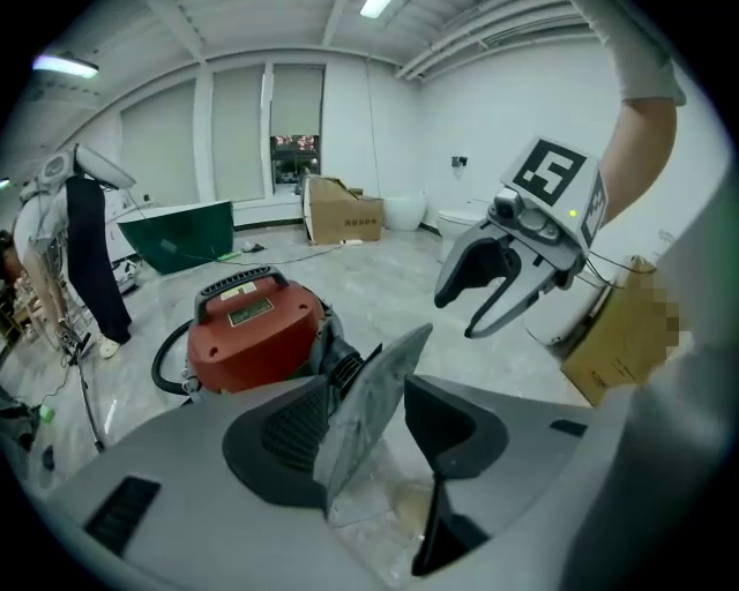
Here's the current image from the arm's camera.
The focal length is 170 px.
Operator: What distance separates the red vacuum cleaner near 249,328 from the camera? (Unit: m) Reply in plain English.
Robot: Looks like 0.18 m.
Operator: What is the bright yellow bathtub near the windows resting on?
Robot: The bathtub near the windows is dark green, not yellow, and it rests on the floor.
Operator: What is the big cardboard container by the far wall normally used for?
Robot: It is normally used for packing, storing or shipping things.
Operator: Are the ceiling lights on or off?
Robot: They are on.
